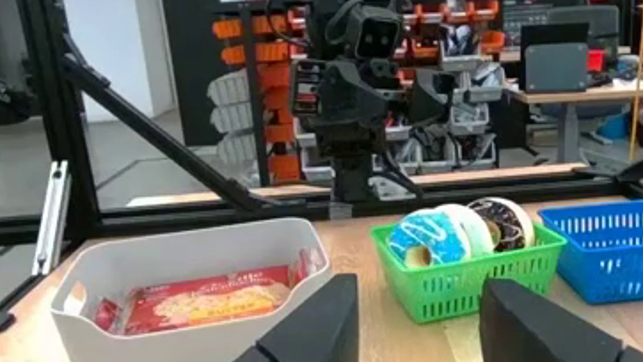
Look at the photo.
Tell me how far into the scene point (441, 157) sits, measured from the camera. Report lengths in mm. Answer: 2391
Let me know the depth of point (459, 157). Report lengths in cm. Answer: 236.2
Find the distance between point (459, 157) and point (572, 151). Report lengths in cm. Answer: 56.4
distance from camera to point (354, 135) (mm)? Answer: 724
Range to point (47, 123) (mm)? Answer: 743
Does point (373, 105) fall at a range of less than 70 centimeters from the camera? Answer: Yes.
